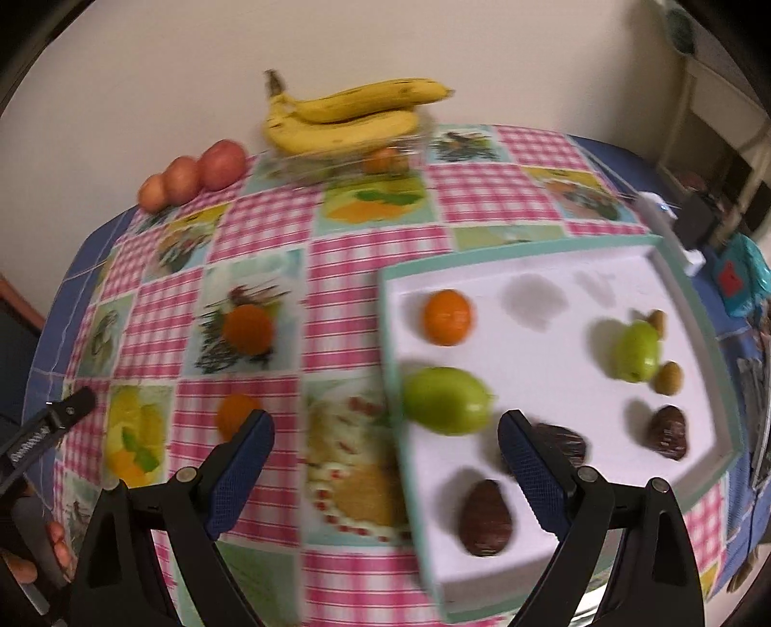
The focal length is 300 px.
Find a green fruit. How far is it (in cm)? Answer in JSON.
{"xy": [448, 401], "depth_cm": 15.0}
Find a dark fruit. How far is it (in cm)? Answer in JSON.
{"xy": [485, 525], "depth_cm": 12.3}
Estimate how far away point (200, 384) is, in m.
0.215
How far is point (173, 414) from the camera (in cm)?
20.4
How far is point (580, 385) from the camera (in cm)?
17.5
